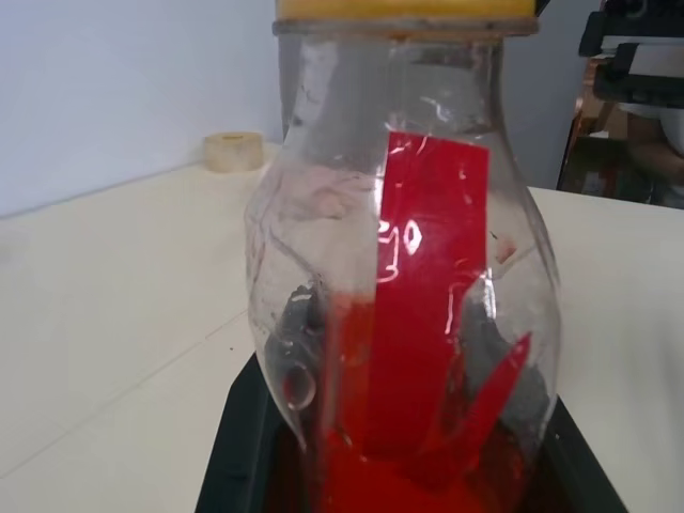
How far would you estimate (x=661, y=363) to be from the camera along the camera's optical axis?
0.919 ft

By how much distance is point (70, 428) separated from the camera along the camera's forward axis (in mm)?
246

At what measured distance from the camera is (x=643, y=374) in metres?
0.273

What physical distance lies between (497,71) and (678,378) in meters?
0.299

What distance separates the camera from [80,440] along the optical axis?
0.238 metres

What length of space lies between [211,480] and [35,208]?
2.092ft

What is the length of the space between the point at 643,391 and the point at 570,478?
261mm

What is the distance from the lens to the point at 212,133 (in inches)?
29.27

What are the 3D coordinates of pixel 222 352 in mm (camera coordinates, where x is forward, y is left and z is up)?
(303, 86, -67)

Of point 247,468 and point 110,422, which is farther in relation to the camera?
point 110,422

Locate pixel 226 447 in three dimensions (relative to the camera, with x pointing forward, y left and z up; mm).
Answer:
(60, 17, -27)

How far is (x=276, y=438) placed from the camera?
6.0 centimetres

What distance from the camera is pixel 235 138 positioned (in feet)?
2.268

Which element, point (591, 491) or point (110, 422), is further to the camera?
point (110, 422)

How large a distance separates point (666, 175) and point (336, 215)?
1.113m

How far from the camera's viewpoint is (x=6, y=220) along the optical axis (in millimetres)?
525
